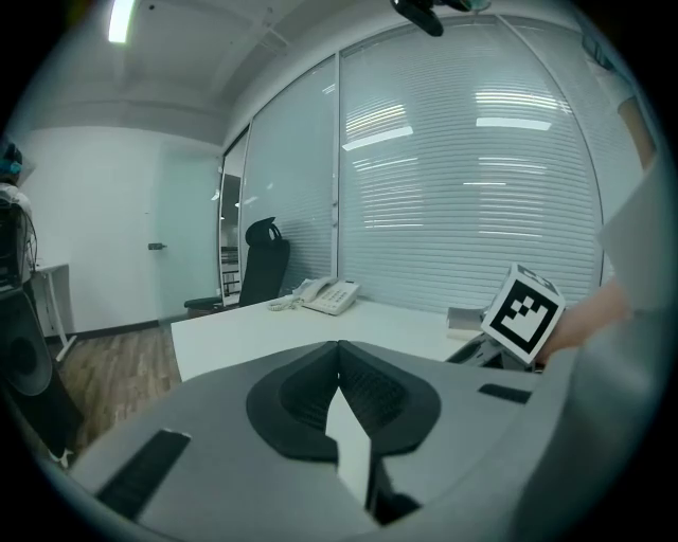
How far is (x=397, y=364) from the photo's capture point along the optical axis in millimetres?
72

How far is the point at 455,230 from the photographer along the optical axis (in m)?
0.465

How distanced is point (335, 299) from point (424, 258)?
0.350 metres

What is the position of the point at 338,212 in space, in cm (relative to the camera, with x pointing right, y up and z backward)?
(0.1, 26.2, -71.9)

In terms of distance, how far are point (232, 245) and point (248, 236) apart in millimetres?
1556

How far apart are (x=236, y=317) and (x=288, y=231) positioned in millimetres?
630

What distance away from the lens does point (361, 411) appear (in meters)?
0.078

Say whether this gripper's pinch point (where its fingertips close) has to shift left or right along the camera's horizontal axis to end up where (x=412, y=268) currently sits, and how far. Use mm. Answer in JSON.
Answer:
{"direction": "right", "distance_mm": 267}

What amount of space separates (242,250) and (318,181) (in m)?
1.039

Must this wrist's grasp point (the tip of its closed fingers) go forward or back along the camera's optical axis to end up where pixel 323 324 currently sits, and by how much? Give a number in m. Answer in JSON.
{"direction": "forward", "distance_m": 0.328}

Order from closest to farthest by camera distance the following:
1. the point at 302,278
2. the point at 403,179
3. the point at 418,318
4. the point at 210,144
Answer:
the point at 418,318, the point at 403,179, the point at 302,278, the point at 210,144

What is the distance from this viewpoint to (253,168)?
1.182 meters

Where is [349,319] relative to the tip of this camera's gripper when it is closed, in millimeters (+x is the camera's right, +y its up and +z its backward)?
(25, -103, -369)

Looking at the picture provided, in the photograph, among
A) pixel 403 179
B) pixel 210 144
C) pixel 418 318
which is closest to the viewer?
pixel 418 318

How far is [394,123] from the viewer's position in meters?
0.524

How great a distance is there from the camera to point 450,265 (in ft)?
1.583

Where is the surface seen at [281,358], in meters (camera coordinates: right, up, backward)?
(-0.032, -0.050, -0.079)

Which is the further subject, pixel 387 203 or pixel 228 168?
pixel 228 168

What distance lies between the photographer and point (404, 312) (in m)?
0.517

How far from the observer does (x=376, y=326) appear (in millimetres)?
430

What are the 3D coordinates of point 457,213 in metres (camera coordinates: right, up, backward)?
(0.403, 0.188, -0.454)

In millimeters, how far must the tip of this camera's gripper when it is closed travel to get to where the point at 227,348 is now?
325

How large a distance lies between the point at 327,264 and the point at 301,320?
376 mm

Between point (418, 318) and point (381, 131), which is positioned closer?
point (418, 318)

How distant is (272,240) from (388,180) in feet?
2.066

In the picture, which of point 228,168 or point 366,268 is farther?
point 228,168

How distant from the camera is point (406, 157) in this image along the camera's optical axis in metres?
0.525
